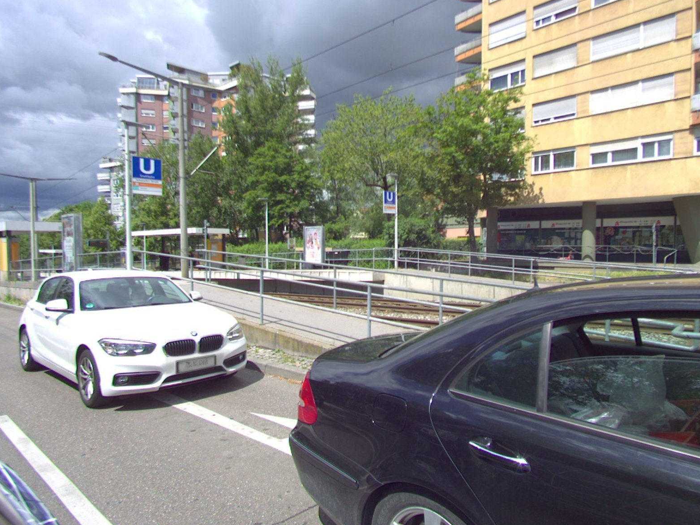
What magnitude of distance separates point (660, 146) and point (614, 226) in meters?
6.36

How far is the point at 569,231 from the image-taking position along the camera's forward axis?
2812 cm

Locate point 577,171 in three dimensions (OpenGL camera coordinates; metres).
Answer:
(12.56, 4.89, -24.25)

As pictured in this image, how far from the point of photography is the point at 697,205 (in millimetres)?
21410

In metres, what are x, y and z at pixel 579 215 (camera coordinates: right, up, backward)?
(14.43, 2.87, -27.64)

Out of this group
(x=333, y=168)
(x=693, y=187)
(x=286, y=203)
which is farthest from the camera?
(x=286, y=203)

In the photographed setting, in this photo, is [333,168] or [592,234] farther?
[333,168]

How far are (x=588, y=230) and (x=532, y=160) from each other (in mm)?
5100

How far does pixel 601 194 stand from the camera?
2343cm

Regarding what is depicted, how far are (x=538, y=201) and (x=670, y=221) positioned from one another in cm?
718

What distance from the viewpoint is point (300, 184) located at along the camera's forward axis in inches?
2171

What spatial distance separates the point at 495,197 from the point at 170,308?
22.8m

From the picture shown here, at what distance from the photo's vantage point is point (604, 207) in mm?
26923

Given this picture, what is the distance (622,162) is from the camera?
22.8 m

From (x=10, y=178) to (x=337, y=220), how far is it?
36855 mm

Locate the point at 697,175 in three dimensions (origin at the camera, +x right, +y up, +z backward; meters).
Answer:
(16.26, 3.96, -20.35)

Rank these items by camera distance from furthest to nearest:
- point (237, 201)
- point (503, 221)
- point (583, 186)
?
point (237, 201) > point (503, 221) > point (583, 186)

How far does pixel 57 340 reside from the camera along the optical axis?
17.5 feet

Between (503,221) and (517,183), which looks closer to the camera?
(517,183)

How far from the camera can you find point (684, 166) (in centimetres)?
2072

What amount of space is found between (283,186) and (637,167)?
37.0 m

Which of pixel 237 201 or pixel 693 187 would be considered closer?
pixel 693 187

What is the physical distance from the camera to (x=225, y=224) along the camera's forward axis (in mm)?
54306
